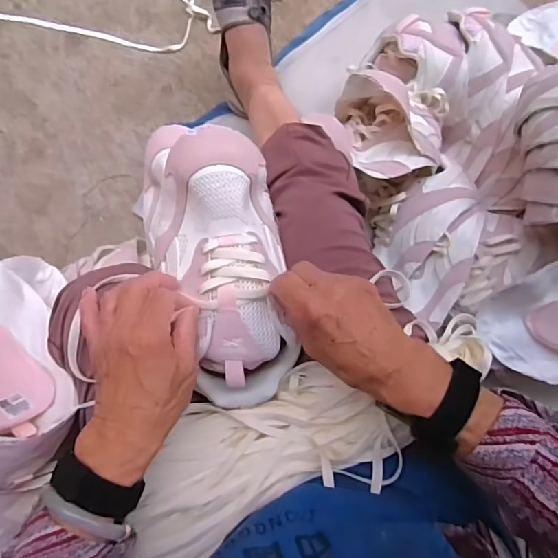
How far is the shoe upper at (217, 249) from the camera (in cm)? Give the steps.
Opposite edges: (183, 125), (241, 408)
Actual span ~ 25.6 cm
Apparent span = sqrt((241 - 183)**2 + (408 - 125)**2) = 289 px
Focal length ~ 470 px
Depth = focal length * actual span / apparent span = 470 * 25.6 / 289 = 41.6 cm
